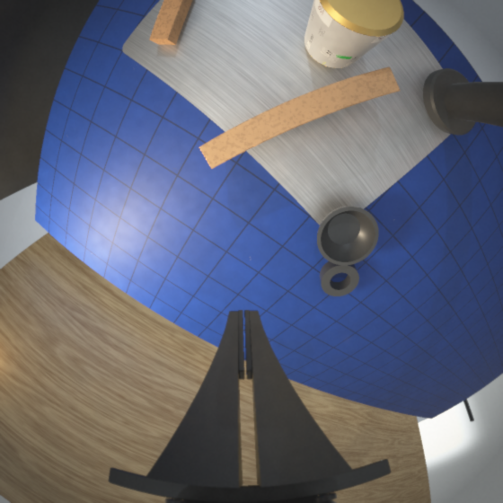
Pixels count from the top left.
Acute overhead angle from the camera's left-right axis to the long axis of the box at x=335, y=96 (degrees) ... 28°
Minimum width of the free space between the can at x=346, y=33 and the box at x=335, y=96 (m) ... 0.021m
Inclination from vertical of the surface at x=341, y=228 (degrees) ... 90°
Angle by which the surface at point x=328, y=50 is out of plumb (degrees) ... 0°
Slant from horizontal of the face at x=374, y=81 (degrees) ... 0°
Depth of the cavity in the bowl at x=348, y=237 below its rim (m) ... 0.024m
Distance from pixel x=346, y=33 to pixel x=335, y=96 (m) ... 0.054m
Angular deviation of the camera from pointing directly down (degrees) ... 31°
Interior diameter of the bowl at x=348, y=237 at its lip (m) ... 0.072m
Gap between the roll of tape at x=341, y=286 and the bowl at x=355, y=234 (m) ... 0.013m
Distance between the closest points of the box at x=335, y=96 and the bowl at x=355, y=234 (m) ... 0.105m
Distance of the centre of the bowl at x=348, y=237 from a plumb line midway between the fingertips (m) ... 0.112m
